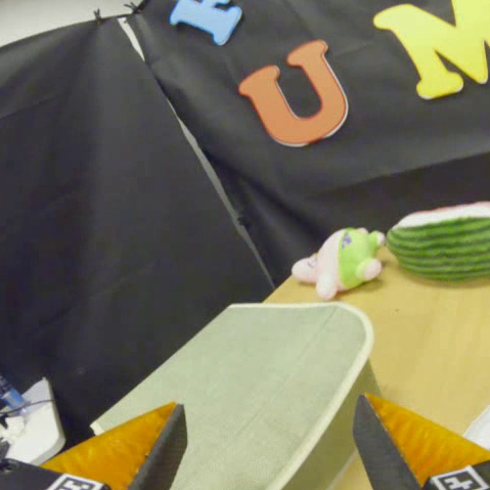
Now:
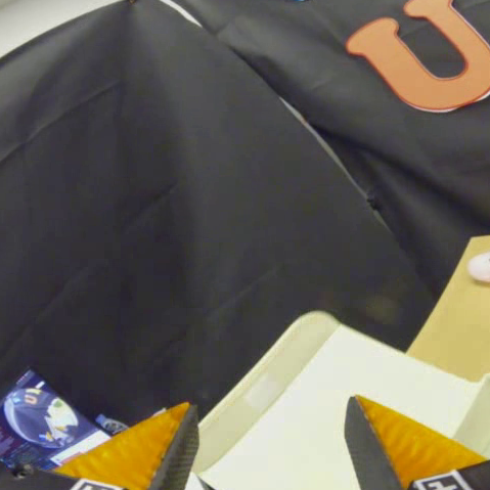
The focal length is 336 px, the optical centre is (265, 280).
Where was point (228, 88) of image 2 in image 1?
[145, 112]
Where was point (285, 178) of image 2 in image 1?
[170, 190]
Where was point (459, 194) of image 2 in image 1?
[305, 216]
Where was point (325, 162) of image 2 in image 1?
[205, 181]
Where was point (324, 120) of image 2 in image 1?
[211, 147]
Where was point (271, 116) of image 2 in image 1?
[171, 139]
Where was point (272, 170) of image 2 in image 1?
[160, 182]
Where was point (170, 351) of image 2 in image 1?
[52, 320]
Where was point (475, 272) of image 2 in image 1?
[297, 273]
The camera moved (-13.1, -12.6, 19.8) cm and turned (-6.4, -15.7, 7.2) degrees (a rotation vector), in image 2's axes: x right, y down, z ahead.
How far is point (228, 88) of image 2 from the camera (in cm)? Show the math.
Same point in image 1: (145, 112)
Lens distortion: too large to triangulate
Depth ≈ 78.7 cm
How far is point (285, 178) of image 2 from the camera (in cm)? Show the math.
Same point in image 1: (170, 190)
Lens distortion: too large to triangulate
Depth ≈ 87.0 cm
